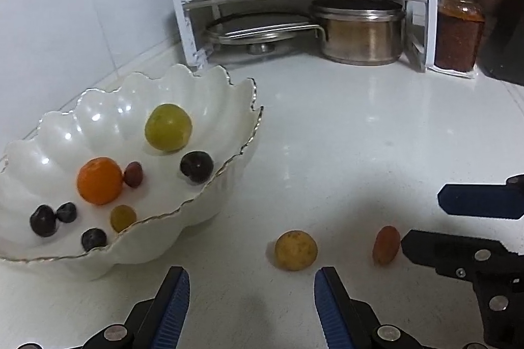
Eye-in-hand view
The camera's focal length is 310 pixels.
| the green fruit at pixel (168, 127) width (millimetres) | 45 |
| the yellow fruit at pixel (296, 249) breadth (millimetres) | 28 |
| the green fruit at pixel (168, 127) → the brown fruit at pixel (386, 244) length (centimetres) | 21.9 |
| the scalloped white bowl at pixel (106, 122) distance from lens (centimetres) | 34.5 |
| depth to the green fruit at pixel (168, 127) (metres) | 0.291 |
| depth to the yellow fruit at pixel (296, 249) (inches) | 7.6 |
